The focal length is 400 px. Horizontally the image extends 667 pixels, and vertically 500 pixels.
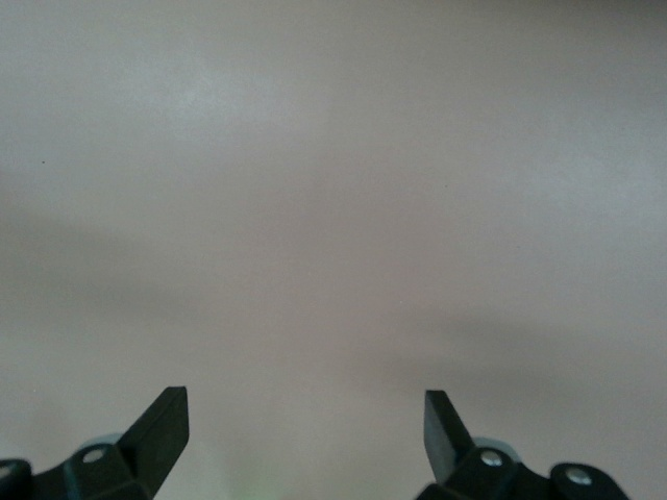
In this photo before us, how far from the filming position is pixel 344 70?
20.52 inches

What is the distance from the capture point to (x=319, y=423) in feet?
1.982

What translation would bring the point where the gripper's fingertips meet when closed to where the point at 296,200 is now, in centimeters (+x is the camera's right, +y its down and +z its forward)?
(-4.3, -13.0, 38.9)

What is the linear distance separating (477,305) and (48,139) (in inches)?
25.24

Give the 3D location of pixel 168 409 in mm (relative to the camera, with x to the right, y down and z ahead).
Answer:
(-55, 52, 132)

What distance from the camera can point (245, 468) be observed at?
2.043ft

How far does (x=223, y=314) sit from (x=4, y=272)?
0.331 m

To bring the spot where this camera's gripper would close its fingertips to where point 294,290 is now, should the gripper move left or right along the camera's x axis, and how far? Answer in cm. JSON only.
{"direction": "left", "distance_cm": 4.8}

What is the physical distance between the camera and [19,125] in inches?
21.78

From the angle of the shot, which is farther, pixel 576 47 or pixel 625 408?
pixel 625 408

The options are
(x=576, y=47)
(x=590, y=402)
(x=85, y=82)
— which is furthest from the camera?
(x=590, y=402)

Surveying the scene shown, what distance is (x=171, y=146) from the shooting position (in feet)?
1.800

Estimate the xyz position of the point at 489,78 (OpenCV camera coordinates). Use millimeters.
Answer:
(196, -222, 513)

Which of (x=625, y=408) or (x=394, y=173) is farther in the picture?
(x=625, y=408)

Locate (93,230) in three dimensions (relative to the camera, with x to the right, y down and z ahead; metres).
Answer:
(-0.348, -0.030, 0.573)

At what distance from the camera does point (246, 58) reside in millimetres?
525

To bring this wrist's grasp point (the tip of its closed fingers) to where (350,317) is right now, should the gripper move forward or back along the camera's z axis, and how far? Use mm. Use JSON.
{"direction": "forward", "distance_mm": 411}

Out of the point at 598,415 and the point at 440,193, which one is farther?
the point at 598,415

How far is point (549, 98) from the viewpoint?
514 mm

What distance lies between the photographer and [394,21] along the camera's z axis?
20.01 inches

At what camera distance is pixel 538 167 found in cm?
52.9

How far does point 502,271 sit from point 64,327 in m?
0.645

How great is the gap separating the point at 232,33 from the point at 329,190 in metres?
0.238

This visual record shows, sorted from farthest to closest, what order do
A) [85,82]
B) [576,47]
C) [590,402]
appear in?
[590,402], [85,82], [576,47]

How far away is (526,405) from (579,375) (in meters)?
0.086

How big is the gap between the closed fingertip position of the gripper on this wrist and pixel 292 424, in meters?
0.490

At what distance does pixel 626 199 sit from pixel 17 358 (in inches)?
35.73
